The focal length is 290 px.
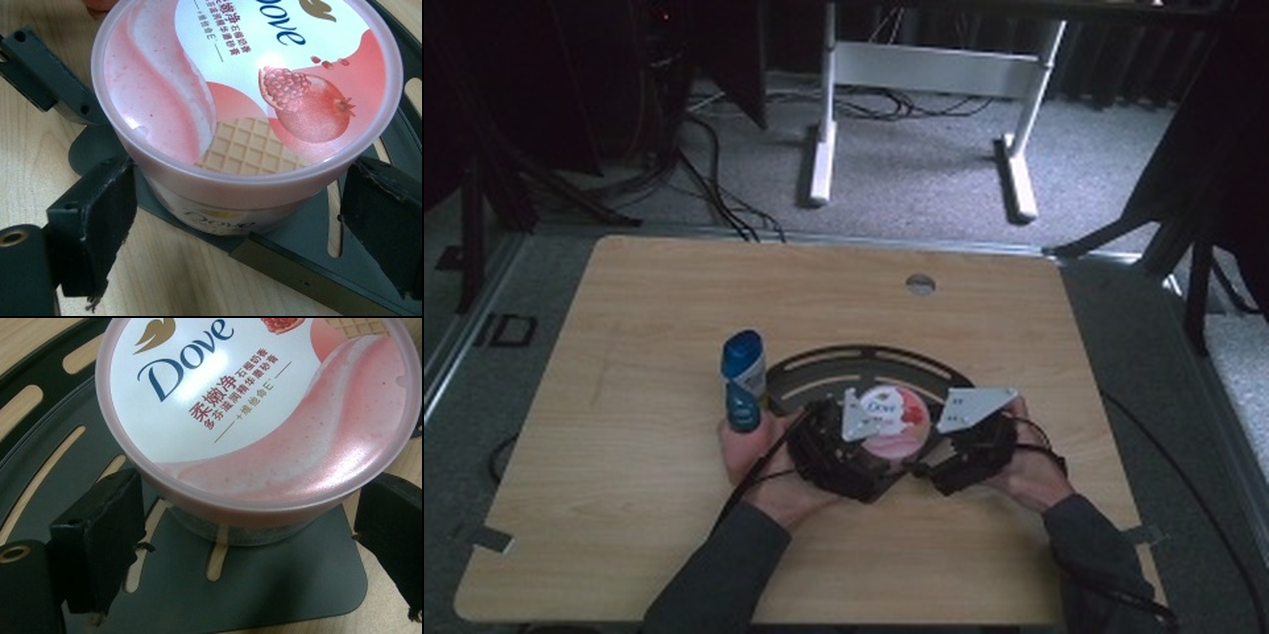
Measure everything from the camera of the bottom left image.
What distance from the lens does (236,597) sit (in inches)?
5.30

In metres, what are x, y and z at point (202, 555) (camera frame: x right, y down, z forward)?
(-0.004, 0.041, 0.146)

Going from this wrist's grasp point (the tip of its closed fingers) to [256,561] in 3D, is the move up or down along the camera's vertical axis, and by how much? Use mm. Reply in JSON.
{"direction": "down", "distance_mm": 40}

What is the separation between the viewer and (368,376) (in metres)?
0.074

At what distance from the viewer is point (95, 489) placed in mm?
85

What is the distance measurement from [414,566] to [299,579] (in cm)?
7.4

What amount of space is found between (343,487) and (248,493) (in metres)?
0.022

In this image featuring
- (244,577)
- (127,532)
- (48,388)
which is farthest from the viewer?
(48,388)

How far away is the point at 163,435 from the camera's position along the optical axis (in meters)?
0.072

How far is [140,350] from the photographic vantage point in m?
0.080

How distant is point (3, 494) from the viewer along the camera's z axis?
17.8cm

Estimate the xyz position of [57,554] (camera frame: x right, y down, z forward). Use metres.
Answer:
(-0.036, 0.018, 0.068)

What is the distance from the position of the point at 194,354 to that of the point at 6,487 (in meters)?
0.162

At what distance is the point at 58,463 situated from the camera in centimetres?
18.2

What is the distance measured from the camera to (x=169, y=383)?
77 millimetres

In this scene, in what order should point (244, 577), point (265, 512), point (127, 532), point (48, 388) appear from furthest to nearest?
point (48, 388), point (244, 577), point (127, 532), point (265, 512)

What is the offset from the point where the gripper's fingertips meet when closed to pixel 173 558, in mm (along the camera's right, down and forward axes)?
(-34, 40, 36)

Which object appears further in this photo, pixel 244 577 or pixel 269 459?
pixel 244 577

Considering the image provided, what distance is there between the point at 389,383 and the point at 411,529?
0.125 feet

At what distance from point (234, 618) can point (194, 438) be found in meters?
0.097

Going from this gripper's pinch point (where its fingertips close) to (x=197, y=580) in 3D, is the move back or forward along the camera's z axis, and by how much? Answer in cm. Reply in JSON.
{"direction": "forward", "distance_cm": 3.0}

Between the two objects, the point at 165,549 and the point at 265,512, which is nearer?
the point at 265,512

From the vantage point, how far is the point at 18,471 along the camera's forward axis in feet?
0.604

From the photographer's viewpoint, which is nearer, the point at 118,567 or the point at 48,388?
the point at 118,567

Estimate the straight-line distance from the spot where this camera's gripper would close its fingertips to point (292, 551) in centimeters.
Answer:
5.3

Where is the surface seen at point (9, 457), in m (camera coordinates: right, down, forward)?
(-0.128, -0.012, 0.188)

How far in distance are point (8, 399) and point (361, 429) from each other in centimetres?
19.5
